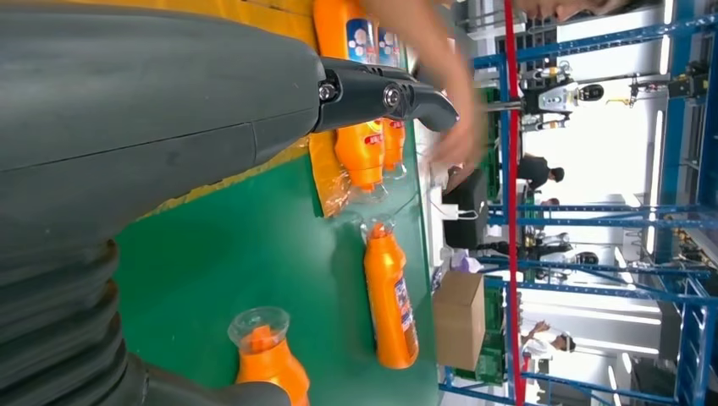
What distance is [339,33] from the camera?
480mm

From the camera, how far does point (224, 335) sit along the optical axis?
367 mm

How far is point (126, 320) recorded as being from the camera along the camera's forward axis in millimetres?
282

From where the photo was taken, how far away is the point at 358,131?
0.51 metres

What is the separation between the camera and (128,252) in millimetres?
284
